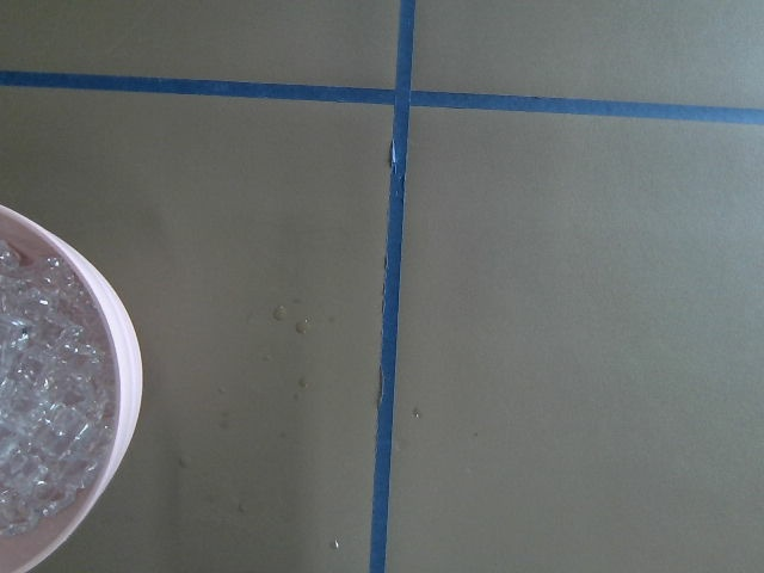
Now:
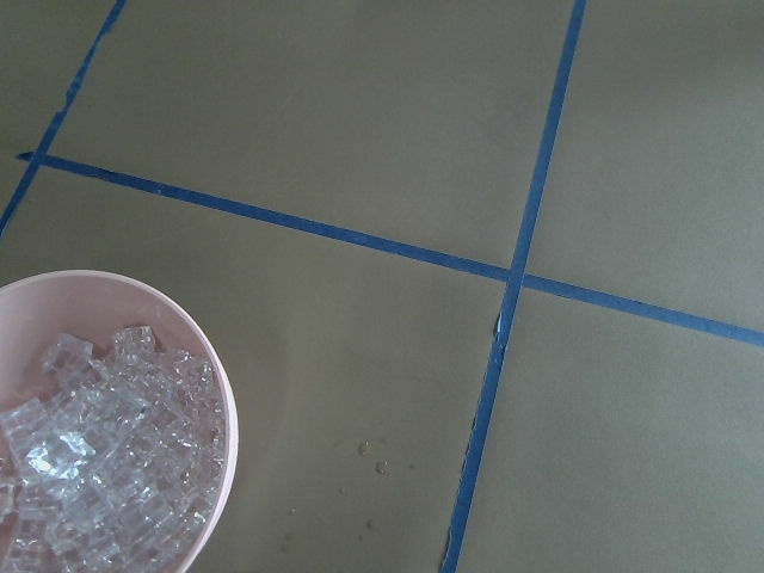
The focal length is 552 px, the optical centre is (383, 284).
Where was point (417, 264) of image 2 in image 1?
[292, 104]
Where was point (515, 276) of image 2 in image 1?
[401, 95]
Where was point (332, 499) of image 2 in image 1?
[259, 369]
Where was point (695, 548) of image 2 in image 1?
[615, 331]
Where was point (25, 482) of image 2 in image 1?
out of view
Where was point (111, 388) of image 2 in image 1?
out of view
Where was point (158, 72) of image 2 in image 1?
out of view
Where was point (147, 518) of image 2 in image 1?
[61, 434]
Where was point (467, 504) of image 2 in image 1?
[393, 341]
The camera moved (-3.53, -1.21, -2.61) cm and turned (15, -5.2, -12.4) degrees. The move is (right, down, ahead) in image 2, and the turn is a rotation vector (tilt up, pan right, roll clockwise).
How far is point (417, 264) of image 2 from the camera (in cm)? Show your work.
Same point in image 1: (292, 104)
Lens distortion: small
With the camera's turn undone = (292, 104) rotated by (-15, 5.2, 12.4) degrees = (369, 245)
Shift in x = 369 − 417 = -48 px
Pixels from centre = 369 − 383 = -14 px
Depth = (focal length × move right − pixels from centre × move ahead) / shift = (552 × (-3.53) − (-14) × (-2.61)) / (-48) = (-1948.56 − 36.54) / (-48) = -1985.1 / (-48) = 41.4 cm
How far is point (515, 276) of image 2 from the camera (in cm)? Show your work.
Same point in image 1: (401, 95)
Lens distortion: small
With the camera's turn undone = (401, 95) rotated by (-15, 5.2, 12.4) degrees = (473, 257)
Shift in x = 473 − 515 = -42 px
Pixels from centre = 473 − 383 = 90 px
Depth = (focal length × move right − pixels from centre × move ahead) / shift = (552 × (-3.53) − 90 × (-2.61)) / (-42) = (-1948.56 − (-234.9)) / (-42) = -1713.66 / (-42) = 40.8 cm
